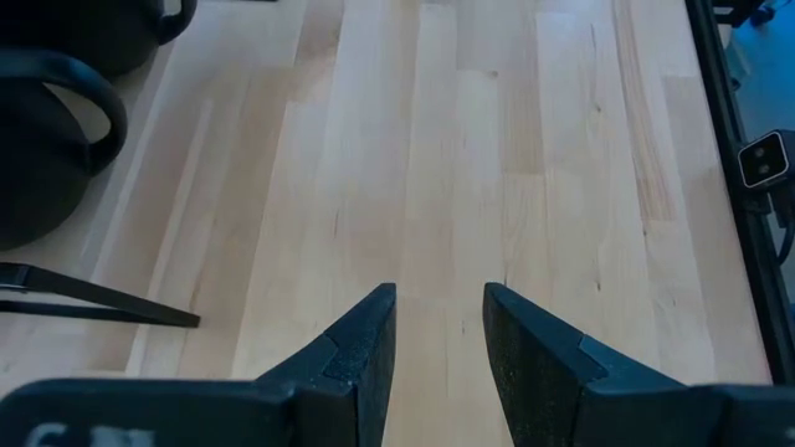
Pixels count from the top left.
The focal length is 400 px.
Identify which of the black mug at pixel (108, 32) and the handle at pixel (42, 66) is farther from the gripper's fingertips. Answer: black mug
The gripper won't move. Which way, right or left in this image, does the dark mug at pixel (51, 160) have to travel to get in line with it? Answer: right
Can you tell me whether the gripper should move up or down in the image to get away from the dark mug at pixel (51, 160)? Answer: down
